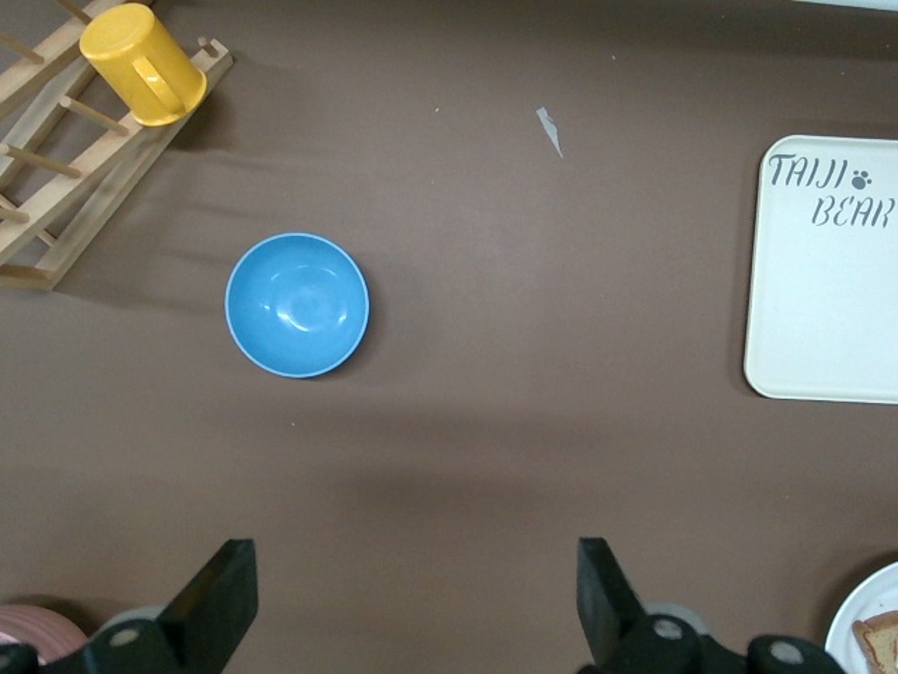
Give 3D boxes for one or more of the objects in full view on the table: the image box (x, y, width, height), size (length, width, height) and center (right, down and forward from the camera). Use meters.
1. blue bowl: [224, 233, 145, 145], [0.133, 0.130, 0.043], [-0.145, -0.032, 0.539] m

